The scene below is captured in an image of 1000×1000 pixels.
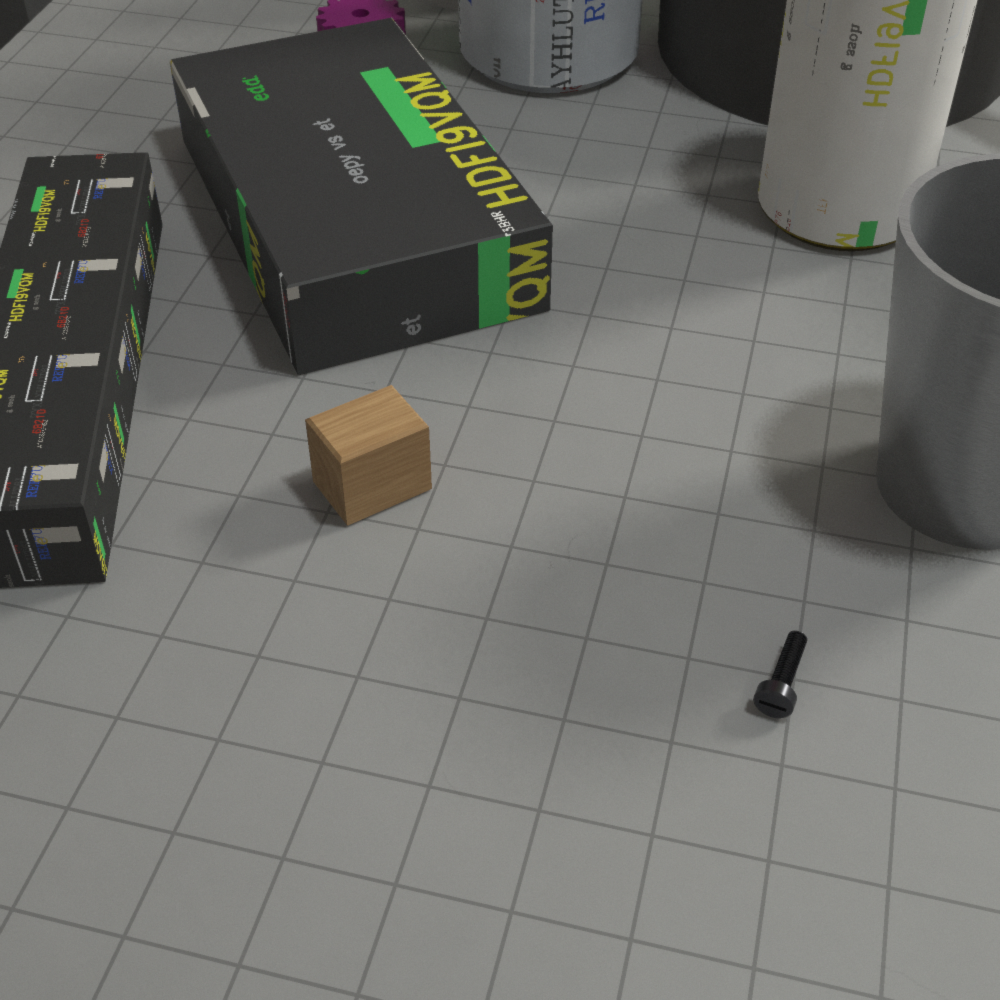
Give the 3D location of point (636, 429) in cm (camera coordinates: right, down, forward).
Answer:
(4.6, -2.4, 48.1)

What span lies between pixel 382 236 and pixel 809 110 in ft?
0.540

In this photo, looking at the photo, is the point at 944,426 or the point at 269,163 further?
the point at 269,163

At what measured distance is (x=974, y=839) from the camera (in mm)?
369

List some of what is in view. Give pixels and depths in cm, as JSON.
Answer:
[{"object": "bolt", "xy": [779, 688], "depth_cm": 38.9}, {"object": "block", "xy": [369, 454], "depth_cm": 43.3}]

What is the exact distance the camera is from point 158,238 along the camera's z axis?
555 millimetres

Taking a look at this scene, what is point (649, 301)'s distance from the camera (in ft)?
1.745

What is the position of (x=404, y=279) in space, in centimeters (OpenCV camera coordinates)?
(-3.3, -7.6, 49.0)

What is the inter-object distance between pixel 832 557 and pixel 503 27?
30.5cm

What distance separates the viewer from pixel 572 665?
1.343ft

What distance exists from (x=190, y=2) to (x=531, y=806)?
493 millimetres

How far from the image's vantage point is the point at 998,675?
40.7 centimetres

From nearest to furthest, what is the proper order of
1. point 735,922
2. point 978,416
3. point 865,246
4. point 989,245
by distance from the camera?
point 735,922
point 978,416
point 989,245
point 865,246

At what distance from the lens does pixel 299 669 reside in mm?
408

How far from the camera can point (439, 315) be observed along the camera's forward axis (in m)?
0.507

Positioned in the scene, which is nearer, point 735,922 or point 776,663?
point 735,922

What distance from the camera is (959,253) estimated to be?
0.436 metres

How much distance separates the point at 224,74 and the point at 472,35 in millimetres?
123
